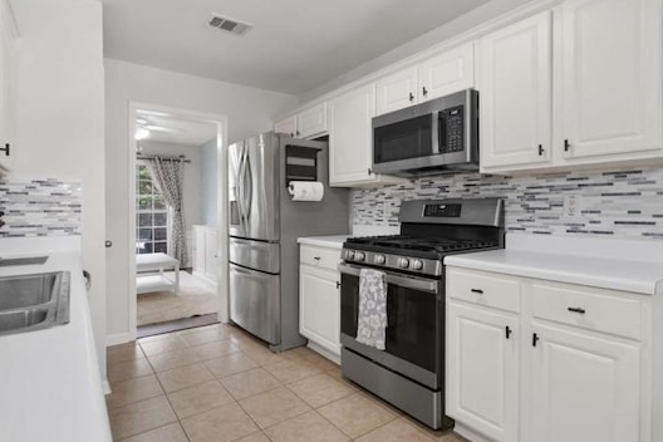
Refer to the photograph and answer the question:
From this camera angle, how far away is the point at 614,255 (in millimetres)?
1937

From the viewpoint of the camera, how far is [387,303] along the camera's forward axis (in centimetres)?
226

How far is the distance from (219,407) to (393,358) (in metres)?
1.09

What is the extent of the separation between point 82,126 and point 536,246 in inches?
113

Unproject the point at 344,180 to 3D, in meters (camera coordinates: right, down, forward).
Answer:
(0.10, -0.35, 3.14)

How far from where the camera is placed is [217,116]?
378 centimetres

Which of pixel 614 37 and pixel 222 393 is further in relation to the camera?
pixel 222 393

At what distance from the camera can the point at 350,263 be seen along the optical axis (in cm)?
253

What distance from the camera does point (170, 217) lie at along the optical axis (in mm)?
6848

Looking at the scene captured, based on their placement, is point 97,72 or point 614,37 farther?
point 97,72

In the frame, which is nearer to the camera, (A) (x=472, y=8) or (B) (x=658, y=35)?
(B) (x=658, y=35)

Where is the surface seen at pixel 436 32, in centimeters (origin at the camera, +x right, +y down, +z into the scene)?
(79, -144, 288)

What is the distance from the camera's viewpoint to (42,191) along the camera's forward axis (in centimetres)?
215

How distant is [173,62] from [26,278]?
2550 millimetres

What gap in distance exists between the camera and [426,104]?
2.38 m

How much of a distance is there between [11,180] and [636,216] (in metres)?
3.36

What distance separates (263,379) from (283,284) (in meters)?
0.79

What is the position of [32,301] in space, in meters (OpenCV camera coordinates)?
(-1.19, 0.32, 1.39)

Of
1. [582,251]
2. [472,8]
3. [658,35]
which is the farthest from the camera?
[472,8]

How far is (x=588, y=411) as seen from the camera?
152cm

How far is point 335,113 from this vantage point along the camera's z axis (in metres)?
3.16

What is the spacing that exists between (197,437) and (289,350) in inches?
49.7

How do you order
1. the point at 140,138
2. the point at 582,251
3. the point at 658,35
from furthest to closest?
the point at 140,138 → the point at 582,251 → the point at 658,35
